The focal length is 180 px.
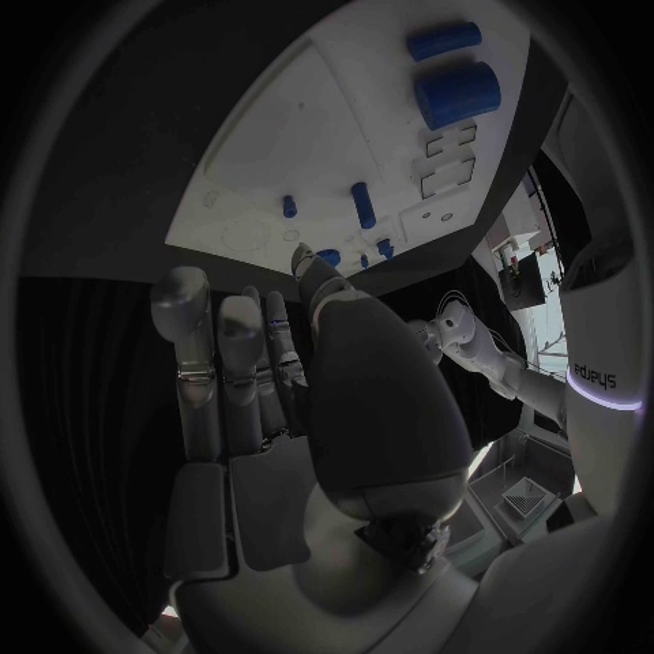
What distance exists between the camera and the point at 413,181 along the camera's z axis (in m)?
0.181

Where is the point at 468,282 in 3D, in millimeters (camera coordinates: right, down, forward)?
(1170, -278, 1186)

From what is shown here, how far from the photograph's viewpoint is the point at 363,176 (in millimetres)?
153

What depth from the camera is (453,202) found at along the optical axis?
0.215m

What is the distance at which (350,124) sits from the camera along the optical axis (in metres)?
0.102

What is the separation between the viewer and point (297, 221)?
0.680 ft

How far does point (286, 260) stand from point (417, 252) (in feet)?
1.057

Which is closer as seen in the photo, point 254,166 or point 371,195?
point 254,166

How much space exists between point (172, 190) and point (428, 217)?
0.338 m

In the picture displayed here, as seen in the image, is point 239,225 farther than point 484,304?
No

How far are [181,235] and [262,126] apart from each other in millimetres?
150

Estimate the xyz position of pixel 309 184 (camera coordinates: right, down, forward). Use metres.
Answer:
(-0.011, -0.104, 0.150)

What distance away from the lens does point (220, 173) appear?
0.359 feet

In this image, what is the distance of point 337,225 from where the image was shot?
240 mm

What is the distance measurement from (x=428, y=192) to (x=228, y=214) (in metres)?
0.228

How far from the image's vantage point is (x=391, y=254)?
0.326 meters

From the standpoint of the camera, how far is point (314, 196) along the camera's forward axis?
0.547ft

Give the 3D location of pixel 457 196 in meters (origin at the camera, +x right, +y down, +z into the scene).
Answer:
(0.198, -0.152, 0.202)

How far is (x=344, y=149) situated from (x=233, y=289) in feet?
1.025

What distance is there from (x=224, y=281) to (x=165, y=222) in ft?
0.550

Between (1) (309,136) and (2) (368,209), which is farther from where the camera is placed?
(2) (368,209)

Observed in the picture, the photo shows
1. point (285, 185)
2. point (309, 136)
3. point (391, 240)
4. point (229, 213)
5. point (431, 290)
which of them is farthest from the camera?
point (431, 290)

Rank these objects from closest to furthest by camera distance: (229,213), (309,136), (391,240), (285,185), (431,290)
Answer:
(309,136) → (285,185) → (229,213) → (391,240) → (431,290)
